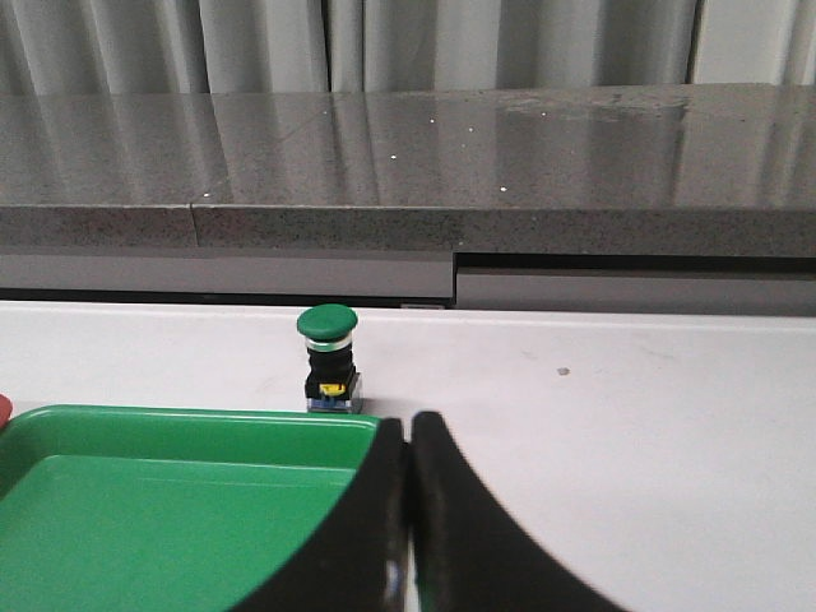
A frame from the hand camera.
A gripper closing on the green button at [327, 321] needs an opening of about 3.7 centimetres.
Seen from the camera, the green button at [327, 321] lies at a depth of 38.6 centimetres.
